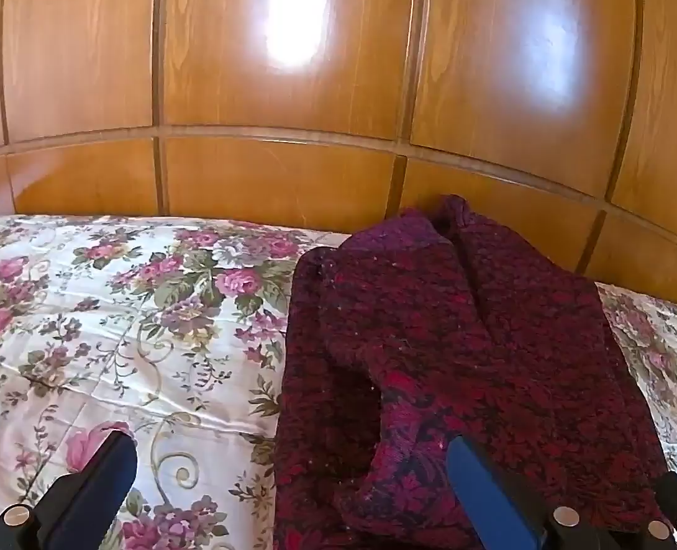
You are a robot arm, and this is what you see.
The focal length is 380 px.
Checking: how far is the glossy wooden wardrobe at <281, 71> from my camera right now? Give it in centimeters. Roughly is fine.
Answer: 51 cm
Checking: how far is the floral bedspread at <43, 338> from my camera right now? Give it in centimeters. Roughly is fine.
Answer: 29 cm
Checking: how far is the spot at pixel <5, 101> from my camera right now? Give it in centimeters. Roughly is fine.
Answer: 49 cm
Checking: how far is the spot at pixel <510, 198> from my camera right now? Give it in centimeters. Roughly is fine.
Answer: 58 cm
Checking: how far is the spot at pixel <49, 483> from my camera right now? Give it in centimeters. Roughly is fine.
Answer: 17 cm
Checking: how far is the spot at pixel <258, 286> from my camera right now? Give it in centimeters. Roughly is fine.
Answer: 41 cm
